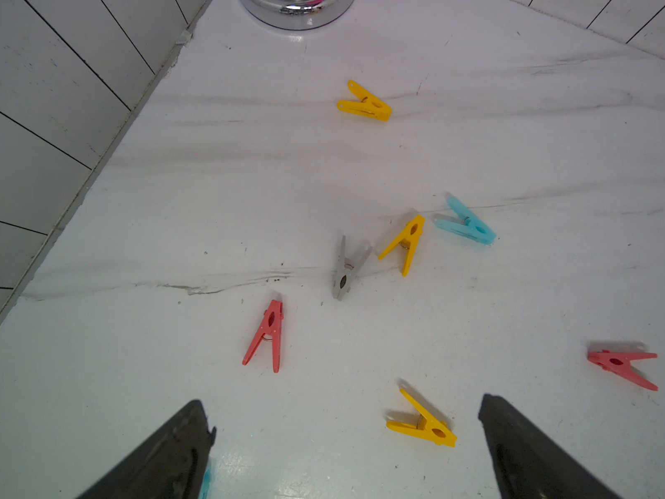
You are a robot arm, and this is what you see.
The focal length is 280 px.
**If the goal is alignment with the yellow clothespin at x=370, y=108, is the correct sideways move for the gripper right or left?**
Right.

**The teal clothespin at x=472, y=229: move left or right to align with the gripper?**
Left.

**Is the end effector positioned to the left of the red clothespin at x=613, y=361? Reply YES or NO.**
YES.

